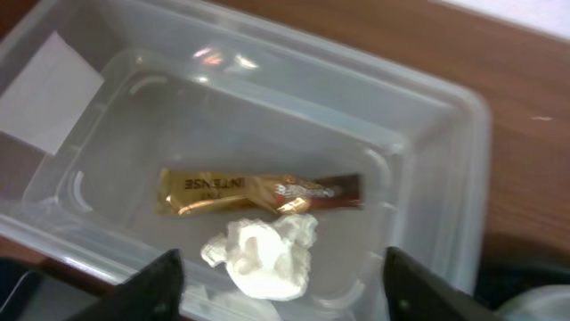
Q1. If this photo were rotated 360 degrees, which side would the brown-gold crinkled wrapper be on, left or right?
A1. left

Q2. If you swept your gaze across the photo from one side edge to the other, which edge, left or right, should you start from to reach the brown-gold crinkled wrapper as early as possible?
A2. left

